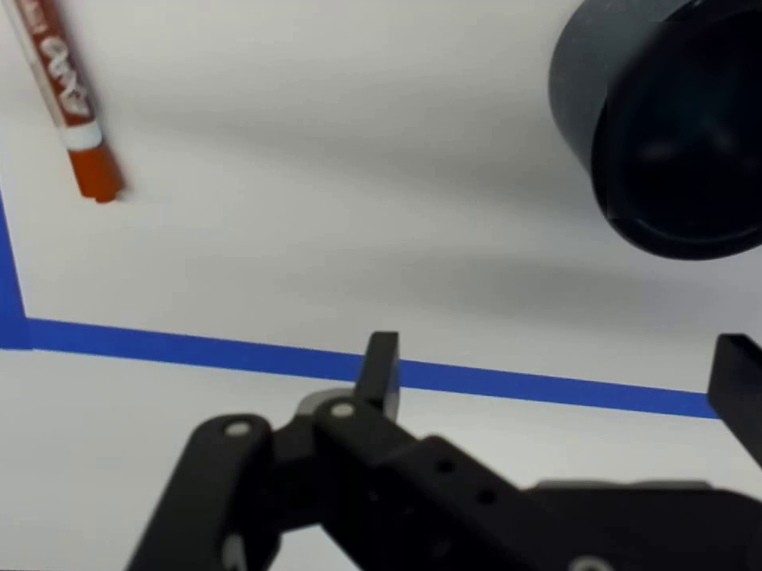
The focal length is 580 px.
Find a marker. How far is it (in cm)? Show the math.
Pixel: (62, 79)
Endpoints: (46, 105), (87, 89)
Apparent span = √((87 - 46)² + (105 - 89)²) = 44 px
Physical span ≈ 2.0 cm
Depth = focal length × physical span / apparent span = 580 × 2.0 / 44 = 26.4 cm
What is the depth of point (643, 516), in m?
0.089
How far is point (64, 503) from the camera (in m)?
0.421
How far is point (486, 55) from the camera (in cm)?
26.7
